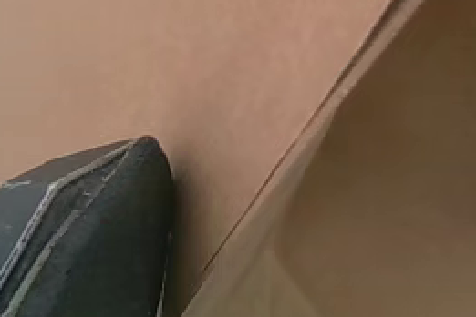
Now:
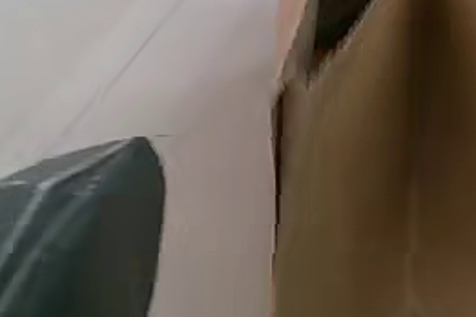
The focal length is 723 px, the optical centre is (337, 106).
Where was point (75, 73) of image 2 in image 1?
out of view
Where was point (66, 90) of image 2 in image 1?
out of view
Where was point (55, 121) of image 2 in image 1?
out of view
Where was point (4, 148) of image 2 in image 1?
out of view
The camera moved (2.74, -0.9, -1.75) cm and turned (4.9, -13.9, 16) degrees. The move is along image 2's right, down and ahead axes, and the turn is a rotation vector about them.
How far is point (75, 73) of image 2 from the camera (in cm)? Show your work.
Match in image 1: out of view, so can't triangulate
Depth by eye ~ 30.8 cm
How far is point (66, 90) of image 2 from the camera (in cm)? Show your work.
Match in image 1: out of view, so can't triangulate
Depth by eye ~ 30.0 cm
